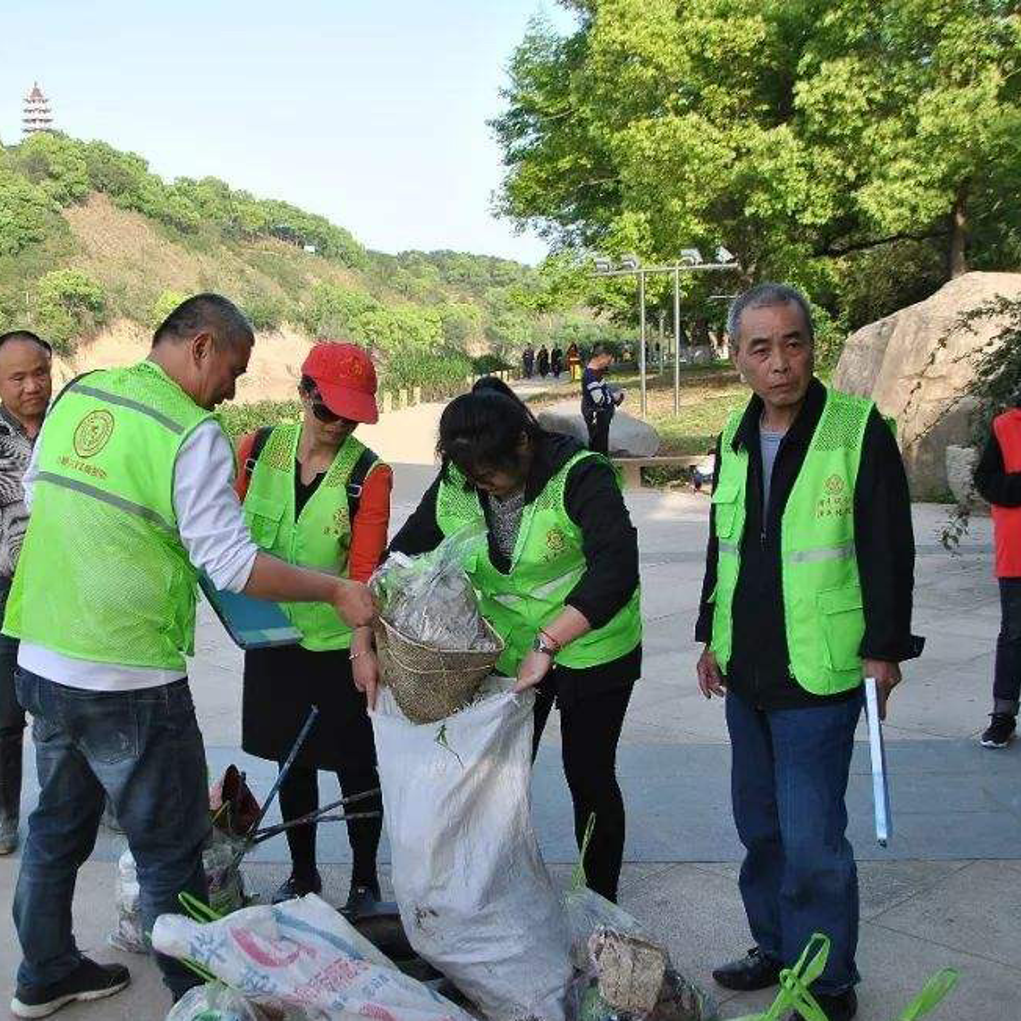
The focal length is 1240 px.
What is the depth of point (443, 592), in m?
2.957
